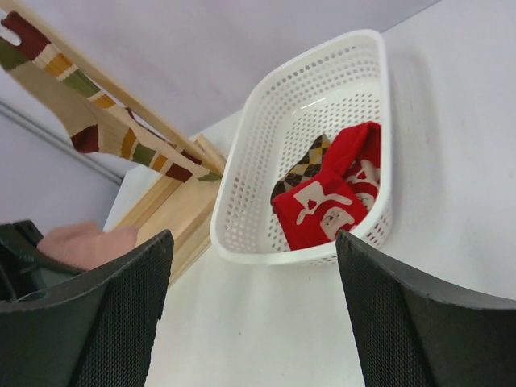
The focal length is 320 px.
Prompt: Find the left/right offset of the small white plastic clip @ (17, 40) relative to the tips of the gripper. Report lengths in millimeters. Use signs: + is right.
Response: -285

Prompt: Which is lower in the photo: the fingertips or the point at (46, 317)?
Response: the point at (46, 317)

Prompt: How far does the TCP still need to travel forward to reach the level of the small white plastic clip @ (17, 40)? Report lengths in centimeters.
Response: 30.7

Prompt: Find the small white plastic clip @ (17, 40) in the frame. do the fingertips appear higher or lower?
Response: lower

